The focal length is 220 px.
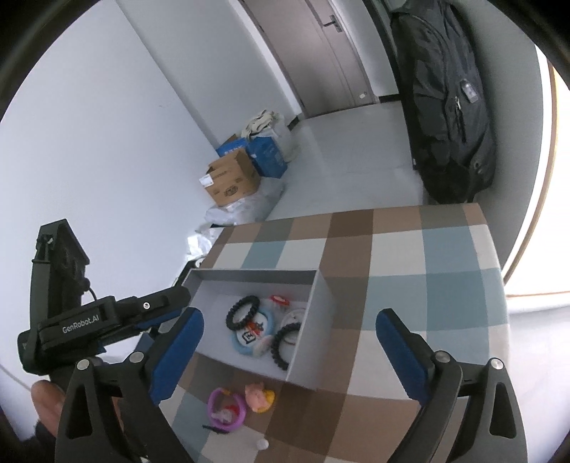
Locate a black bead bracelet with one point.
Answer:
[243, 311]

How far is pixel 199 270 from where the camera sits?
0.264 meters

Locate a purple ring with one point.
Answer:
(227, 407)

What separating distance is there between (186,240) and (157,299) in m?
1.082

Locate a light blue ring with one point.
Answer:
(249, 338)

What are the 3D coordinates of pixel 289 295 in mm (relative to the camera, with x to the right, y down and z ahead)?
(-1, 52, 235)

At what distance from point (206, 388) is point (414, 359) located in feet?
0.792

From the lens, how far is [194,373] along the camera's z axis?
9.03 inches

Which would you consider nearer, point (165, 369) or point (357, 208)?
point (165, 369)

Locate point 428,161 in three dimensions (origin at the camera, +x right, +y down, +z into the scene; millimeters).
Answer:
(280, -176, 361)

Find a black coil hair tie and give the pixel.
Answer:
(283, 344)

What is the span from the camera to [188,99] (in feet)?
3.452

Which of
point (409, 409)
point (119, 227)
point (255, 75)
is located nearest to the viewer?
point (409, 409)

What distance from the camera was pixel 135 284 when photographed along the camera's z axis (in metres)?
0.848

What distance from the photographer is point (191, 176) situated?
3.667 feet

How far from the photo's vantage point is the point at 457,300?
0.524 ft

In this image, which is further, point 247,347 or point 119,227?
point 119,227

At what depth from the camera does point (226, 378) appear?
0.211 m

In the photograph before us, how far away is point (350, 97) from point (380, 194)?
166.2 centimetres

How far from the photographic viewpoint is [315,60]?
1.640 meters

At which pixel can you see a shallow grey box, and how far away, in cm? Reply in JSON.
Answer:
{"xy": [321, 296], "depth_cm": 18.5}

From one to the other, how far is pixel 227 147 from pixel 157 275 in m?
0.860
